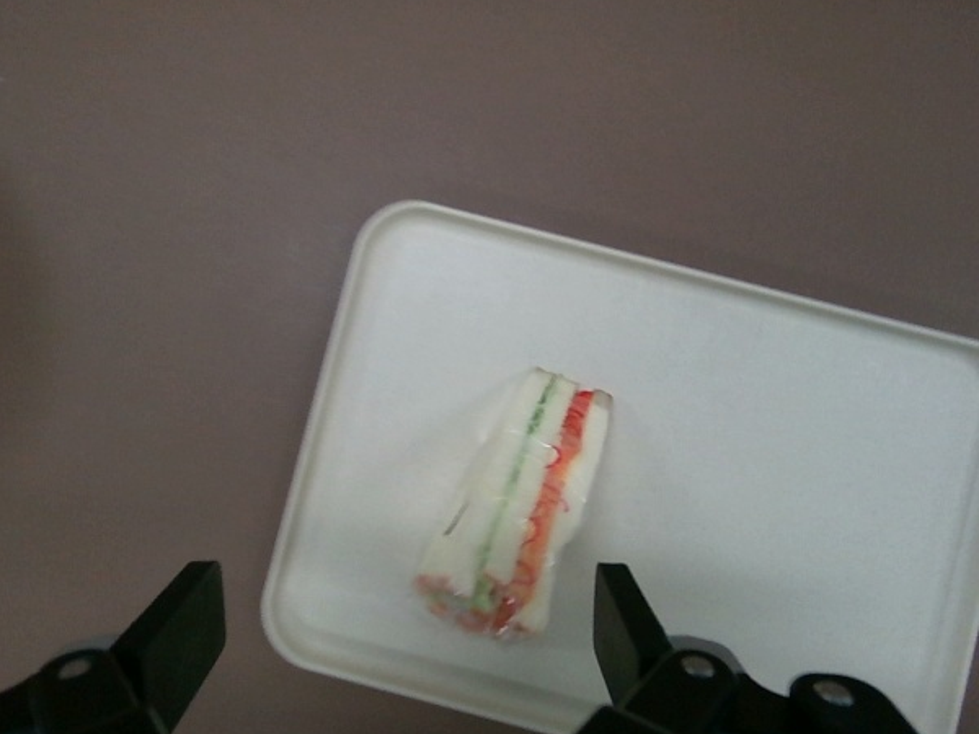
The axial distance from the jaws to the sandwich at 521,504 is 13 cm.
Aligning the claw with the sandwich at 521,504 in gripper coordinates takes 4 cm to the right and 3 cm down.
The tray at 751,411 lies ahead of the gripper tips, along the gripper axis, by 19 cm.
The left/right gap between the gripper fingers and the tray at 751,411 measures 17 cm to the right.
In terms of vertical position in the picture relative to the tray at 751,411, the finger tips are further down.
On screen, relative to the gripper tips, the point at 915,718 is lower.
